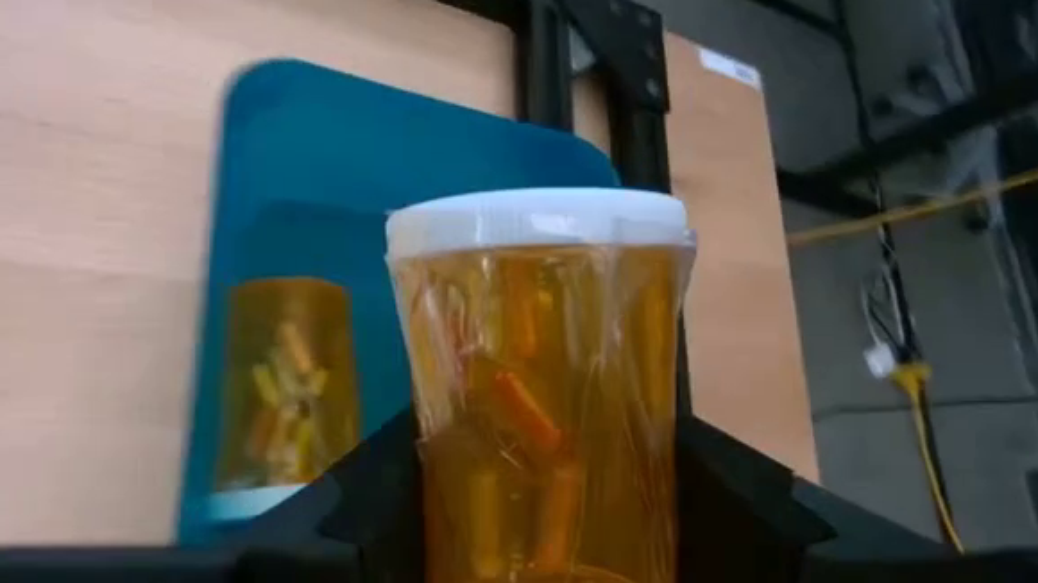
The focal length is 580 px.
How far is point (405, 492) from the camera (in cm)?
7.2
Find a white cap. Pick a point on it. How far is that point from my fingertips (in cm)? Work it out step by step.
Where the fingertips would meet: at (550, 422), depth ~ 10.9 cm
White cap: at (537, 219), depth ~ 6.7 cm
Ahead = object depth - fingertip depth = 6.7 - 10.9 = -4.2 cm
Right of the fingertips ~ -0.6 cm
Down from the fingertips ~ -3.1 cm
Total distance = sqrt(ahead**2 + right**2 + down**2) = sqrt((-4.2)**2 + (-0.6)**2 + (-3.1)**2) = 5.3 cm
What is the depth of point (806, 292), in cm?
168.2
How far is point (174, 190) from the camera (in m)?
0.203
